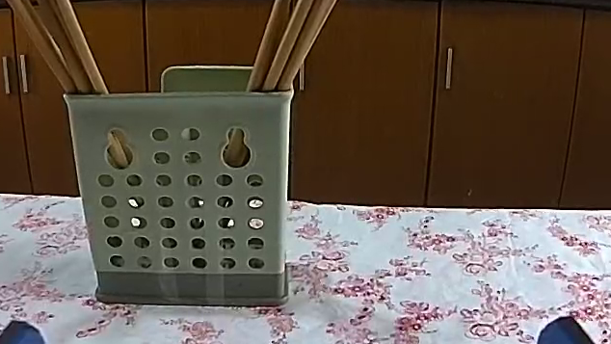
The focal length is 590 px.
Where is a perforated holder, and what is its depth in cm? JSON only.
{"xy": [186, 167], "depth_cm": 32.8}
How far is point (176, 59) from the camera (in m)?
1.435
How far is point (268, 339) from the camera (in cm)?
33.0
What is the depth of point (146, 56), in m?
1.434
